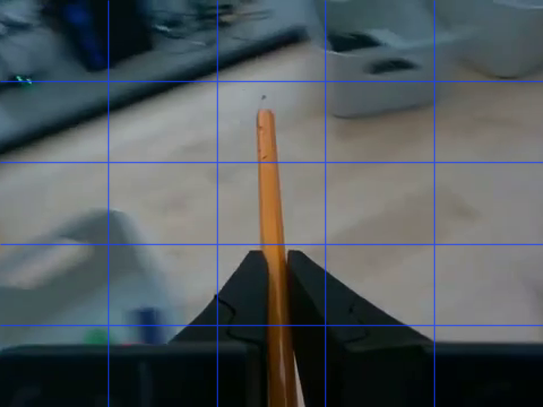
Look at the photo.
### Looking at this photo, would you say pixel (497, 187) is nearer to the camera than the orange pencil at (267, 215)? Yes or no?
no

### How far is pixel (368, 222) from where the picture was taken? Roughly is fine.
326mm

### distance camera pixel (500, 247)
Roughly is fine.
302mm

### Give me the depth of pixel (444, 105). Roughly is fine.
416mm

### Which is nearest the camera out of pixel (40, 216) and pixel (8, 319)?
pixel (8, 319)

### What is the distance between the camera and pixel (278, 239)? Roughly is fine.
104mm

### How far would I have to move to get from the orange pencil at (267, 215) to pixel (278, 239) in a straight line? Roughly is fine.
9mm

